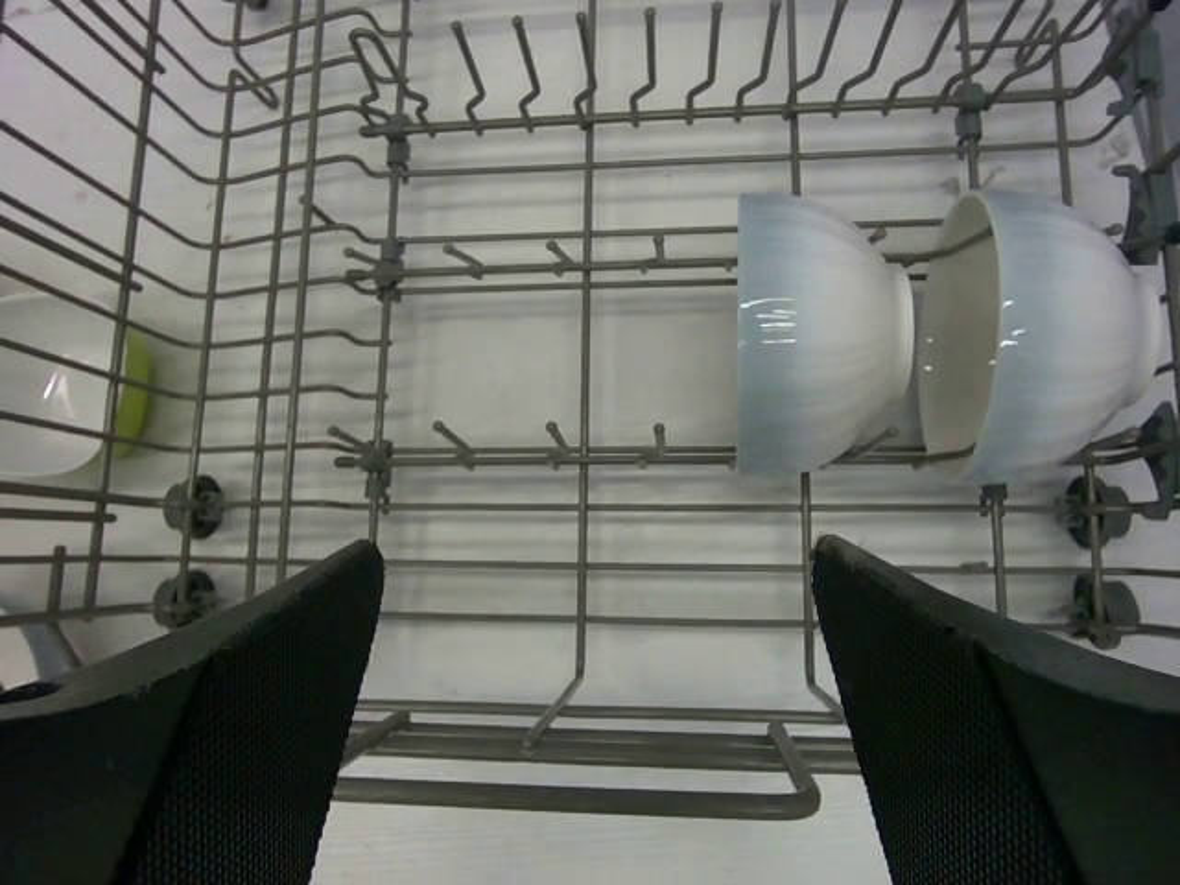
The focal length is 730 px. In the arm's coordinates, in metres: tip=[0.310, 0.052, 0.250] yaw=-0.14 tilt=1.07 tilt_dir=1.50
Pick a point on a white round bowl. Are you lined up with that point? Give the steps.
White round bowl: pixel (39, 388)
Going straight down, the gripper lands at: (656, 573)
Offset right in the picture ≈ -0.360 m
Offset up in the picture ≈ 0.107 m
Picture right, in the arm's axes = (cos(yaw), sin(yaw)) = (cos(-0.14), sin(-0.14)) = (0.990, -0.140)
Picture up, in the arm's axes = (-sin(yaw), cos(yaw)) = (0.140, 0.990)
Move = offset right · picture right + offset up · picture up = -0.360 · (0.990, -0.140) + 0.107 · (0.140, 0.990) = (-0.341, 0.156) m
Target = tip + move = (0.310, 0.052) + (-0.341, 0.156) = (-0.031, 0.208) m
Length of the move = √((-0.341)² + 0.156²) = 0.375 m
Lined up (within 0.02 m)? 0.375 ≥ 0.02, so no
